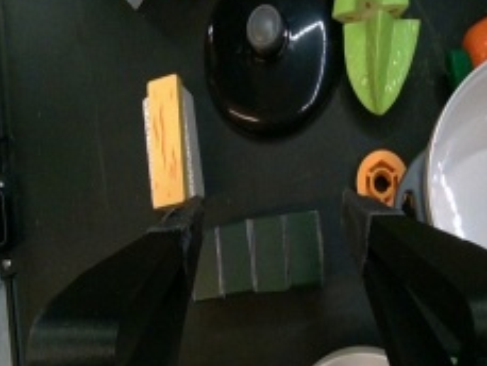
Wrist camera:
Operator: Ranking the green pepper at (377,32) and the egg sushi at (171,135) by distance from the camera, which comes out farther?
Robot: the egg sushi
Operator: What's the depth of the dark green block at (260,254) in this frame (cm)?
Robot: 22.6 cm
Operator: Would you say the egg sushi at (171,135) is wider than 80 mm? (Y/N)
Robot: N
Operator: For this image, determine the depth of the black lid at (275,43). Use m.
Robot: 0.253 m
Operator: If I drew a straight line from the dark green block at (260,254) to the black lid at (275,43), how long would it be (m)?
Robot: 0.118 m
